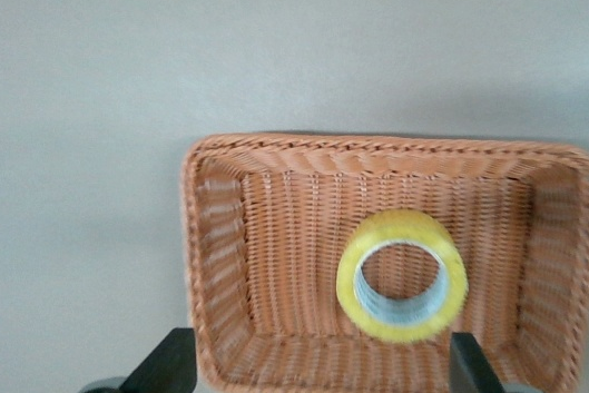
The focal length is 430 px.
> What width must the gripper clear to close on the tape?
About 111 mm.
